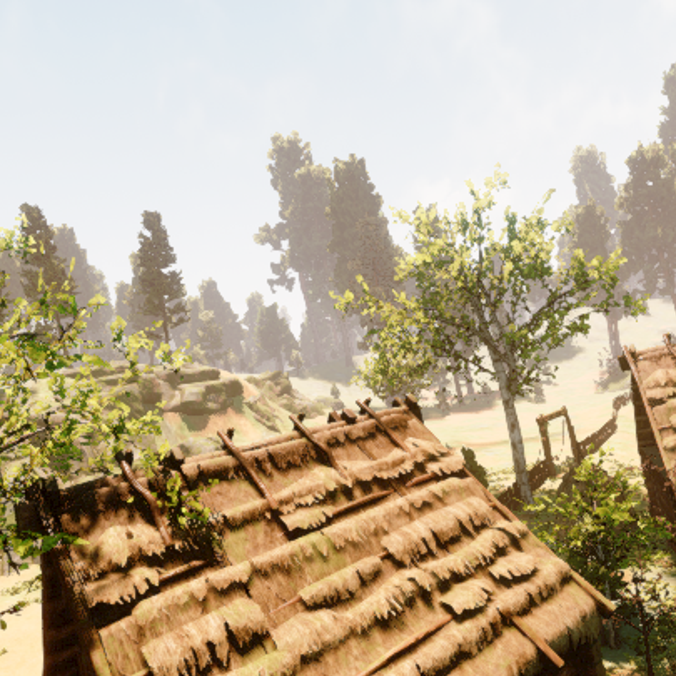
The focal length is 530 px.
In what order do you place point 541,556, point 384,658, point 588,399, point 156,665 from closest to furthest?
point 156,665, point 384,658, point 541,556, point 588,399

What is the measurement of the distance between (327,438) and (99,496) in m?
4.65

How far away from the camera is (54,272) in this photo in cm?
5312

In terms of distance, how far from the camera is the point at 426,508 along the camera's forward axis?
10.8 m

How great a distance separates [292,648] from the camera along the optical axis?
763cm

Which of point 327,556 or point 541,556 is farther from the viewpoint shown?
point 541,556

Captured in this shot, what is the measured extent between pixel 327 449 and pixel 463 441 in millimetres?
43582

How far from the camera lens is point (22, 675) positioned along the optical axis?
21.0m

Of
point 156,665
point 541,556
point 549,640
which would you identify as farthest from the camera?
point 541,556

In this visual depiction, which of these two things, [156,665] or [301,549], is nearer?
[156,665]

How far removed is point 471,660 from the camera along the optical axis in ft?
27.1

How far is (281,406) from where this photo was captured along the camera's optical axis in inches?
2338

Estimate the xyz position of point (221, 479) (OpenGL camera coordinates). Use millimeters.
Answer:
(-2181, -2743, -10136)

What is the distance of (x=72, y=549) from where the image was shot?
27.0 ft

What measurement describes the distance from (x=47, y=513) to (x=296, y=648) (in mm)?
4425

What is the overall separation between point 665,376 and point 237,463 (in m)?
15.0

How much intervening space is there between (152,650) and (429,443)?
24.6 ft

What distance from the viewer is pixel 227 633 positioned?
25.2 feet

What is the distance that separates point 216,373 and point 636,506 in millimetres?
38628

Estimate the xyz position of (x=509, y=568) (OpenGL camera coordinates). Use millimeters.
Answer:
(3331, -4489, -9819)

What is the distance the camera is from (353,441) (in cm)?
1207

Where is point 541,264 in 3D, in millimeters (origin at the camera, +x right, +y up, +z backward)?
(8650, 2983, -22222)

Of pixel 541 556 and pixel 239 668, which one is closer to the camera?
pixel 239 668
